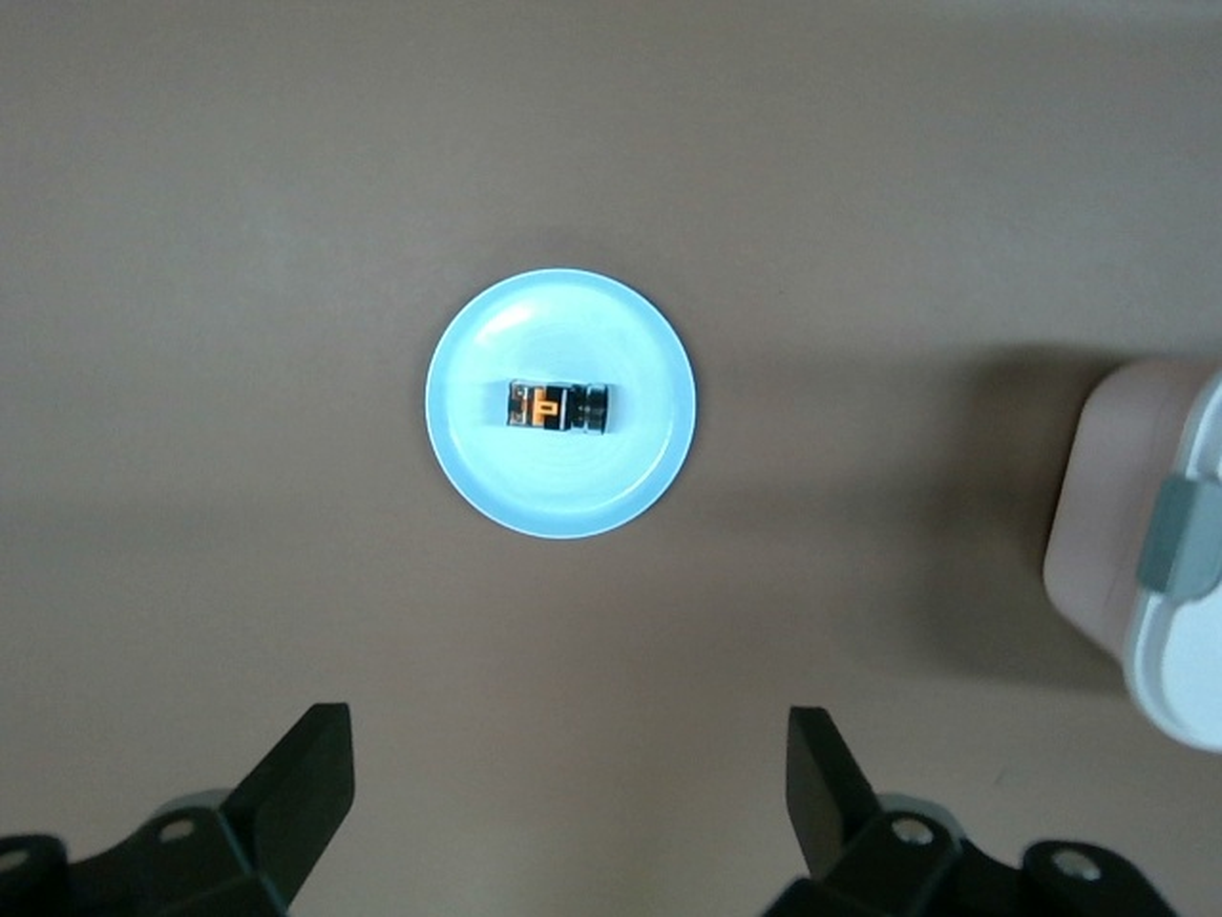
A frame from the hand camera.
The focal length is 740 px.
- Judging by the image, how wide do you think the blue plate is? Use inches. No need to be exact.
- around 7 inches
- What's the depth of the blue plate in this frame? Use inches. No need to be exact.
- around 20 inches
